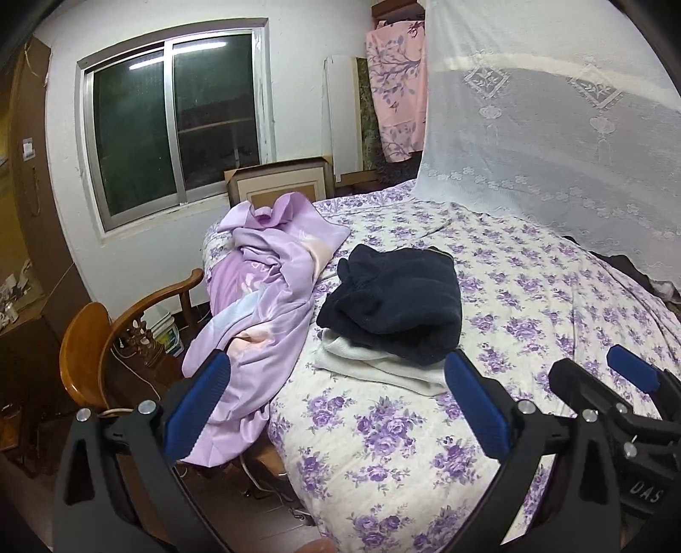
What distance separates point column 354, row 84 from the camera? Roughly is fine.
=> It's roughly 134 cm from the lens.
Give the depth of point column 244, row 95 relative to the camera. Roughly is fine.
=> Roughly 122 cm from the viewpoint.
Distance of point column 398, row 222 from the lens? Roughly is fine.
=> Maybe 77 cm.
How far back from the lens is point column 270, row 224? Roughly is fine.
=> Point column 270, row 224 sits about 66 cm away.
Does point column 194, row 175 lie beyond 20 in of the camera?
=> yes
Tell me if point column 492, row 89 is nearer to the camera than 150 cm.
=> yes
